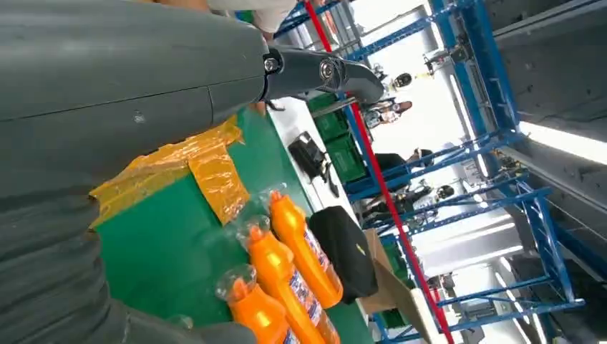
The surface at x=348, y=153 has a depth from the camera of 2.97 m.
In this image, the depth of the surface at x=143, y=163 is roughly 0.40 m.
Measured point to point, the surface at x=143, y=163 and the surface at x=348, y=153 are 2.65 m apart.
